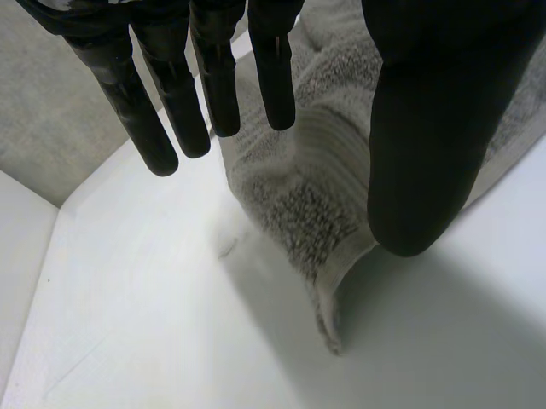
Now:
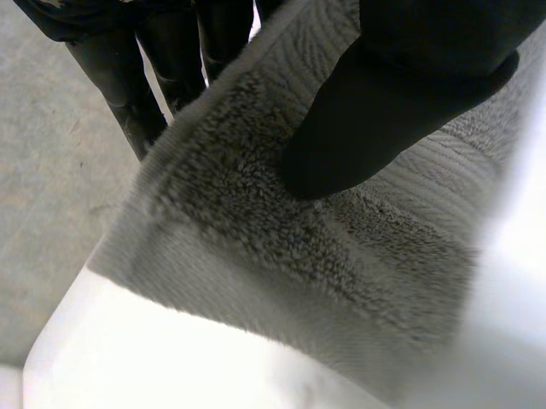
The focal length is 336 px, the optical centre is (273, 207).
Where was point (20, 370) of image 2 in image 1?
[57, 209]
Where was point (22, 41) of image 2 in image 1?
out of view
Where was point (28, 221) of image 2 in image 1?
[89, 88]
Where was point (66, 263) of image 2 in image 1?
[112, 135]
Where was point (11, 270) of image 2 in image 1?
[68, 125]
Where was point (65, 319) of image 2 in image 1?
[98, 179]
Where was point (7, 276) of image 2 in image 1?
[63, 129]
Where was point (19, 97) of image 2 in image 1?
out of view
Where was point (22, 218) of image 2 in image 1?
[85, 83]
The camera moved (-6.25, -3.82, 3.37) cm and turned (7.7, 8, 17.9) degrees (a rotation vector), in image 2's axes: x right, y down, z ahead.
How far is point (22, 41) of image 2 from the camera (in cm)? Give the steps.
Same point in image 1: out of view, so can't triangulate
Depth: about 53.6 cm
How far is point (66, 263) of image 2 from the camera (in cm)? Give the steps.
Same point in image 1: (112, 135)
Lens distortion: small
Without the rotation = (112, 135) rotated by (-7.7, -8, -17.9) degrees = (44, 241)
Disparity in x = 44 - 66 = -22 px
Pixels from centre = 44 - 273 = -229 px
Depth = (focal length * move right - pixels from centre * move ahead) / disparity = (336 * (-6.25) - (-229) * 3.37) / (-22) = (-2100 - (-771.73)) / (-22) = -1328.27 / (-22) = 60.4 cm
